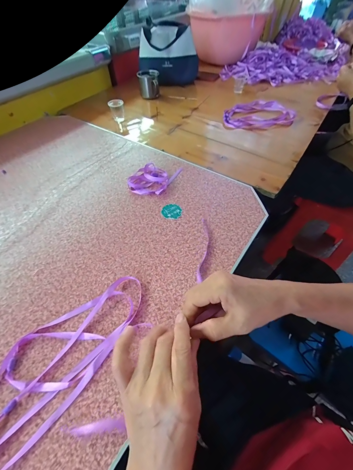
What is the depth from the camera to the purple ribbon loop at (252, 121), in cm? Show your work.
Opposite edges: (223, 114), (296, 114)
Actual size parallel to the image plane ≈ 25.7 cm
Apparent size = 296 - 223 = 73 px
Focal length ≈ 210 px
Distance from the camera = focal length * actual size / apparent size = 210 * 25.7 / 73 = 73.9 cm
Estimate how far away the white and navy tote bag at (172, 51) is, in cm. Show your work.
Opposite edges: (168, 20), (168, 85)
Actual size parallel to the image plane ≈ 28.0 cm
Apparent size = 85 - 20 = 65 px
Distance from the camera = focal length * actual size / apparent size = 210 * 28.0 / 65 = 90.5 cm
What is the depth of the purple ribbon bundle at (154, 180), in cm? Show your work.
Opposite edges: (127, 184), (182, 169)
Actual size parallel to the image plane ≈ 14.6 cm
Apparent size = sqrt((182 - 127)^2 + (184 - 169)^2) = 57 px
Distance from the camera = focal length * actual size / apparent size = 210 * 14.6 / 57 = 53.8 cm
